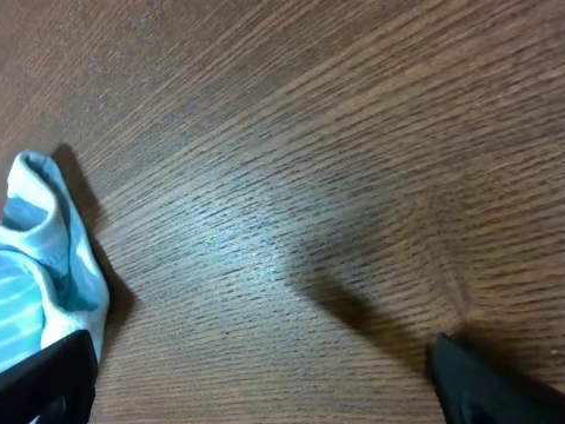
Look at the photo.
Question: To get my fingers lined up with the garment at (2, 282), which way and how far do I move sideways?
A) 0.130 m right
B) 0.130 m left
Answer: B)

Question: If the gripper moves 0.1 m in the direction it points, is it still short of the garment at (2, 282), or not?
A) Yes
B) No
Answer: B)

